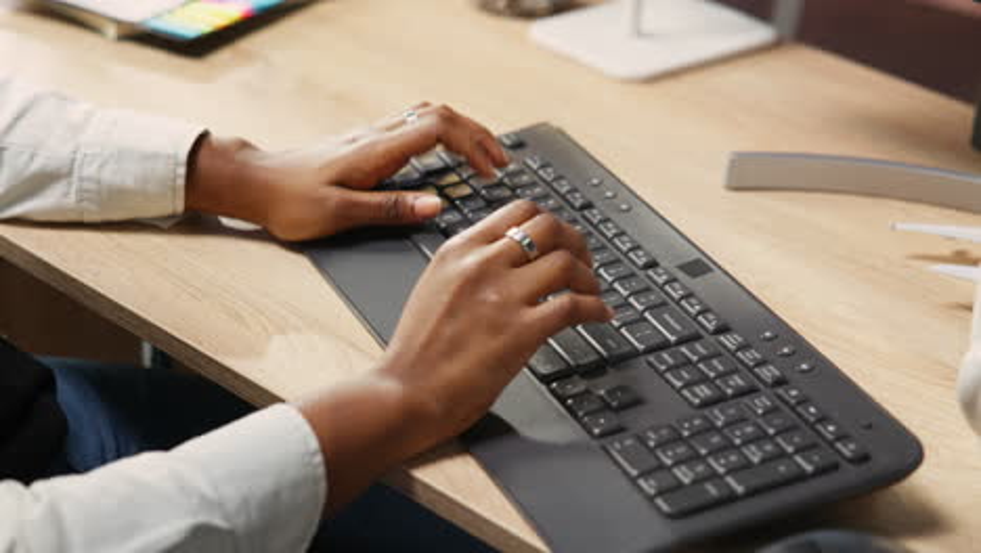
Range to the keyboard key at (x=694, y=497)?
roughly 32.7 in
